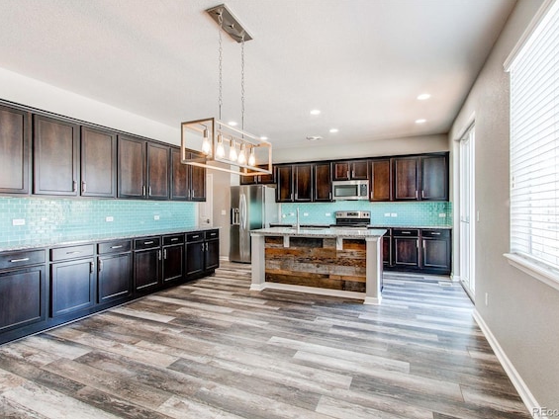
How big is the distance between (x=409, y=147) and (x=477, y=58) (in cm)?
337

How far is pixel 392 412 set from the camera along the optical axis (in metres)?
1.83

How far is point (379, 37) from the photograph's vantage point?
8.48ft

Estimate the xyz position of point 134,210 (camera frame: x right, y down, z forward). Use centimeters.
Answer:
(-231, 2, 479)

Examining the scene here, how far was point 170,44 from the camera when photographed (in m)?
2.72

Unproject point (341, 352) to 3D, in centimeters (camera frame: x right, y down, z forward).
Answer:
(53, 122, 259)

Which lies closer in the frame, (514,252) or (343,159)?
(514,252)

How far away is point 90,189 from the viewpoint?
3803 mm

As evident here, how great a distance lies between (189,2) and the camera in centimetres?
217

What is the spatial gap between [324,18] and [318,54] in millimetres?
545

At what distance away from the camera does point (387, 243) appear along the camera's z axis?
19.2ft

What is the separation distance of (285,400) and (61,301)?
2.67m

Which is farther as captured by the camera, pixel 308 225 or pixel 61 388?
pixel 308 225

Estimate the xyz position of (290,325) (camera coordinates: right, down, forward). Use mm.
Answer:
(114, 1224, 3182)

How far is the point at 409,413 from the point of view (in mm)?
1817

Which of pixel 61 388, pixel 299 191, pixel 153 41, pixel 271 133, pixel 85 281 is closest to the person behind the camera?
pixel 61 388

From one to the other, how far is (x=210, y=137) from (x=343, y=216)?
4478mm

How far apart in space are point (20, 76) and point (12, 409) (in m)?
3.28

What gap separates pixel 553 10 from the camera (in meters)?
1.64

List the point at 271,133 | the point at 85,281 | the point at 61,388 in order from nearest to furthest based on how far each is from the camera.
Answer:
the point at 61,388
the point at 85,281
the point at 271,133

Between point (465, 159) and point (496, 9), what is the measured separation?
2956 mm

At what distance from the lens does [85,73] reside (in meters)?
3.26
